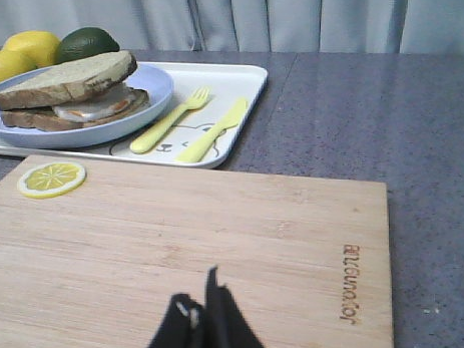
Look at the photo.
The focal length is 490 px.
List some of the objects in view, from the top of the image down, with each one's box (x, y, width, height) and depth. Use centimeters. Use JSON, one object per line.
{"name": "yellow lemon", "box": [2, 30, 58, 37], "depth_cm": 68.0}
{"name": "yellow plastic fork", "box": [129, 87, 80, 66], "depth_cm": 50.7}
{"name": "yellow plastic knife", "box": [175, 97, 74, 66], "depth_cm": 47.9}
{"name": "lemon slice", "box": [17, 161, 69, 38], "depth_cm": 43.4}

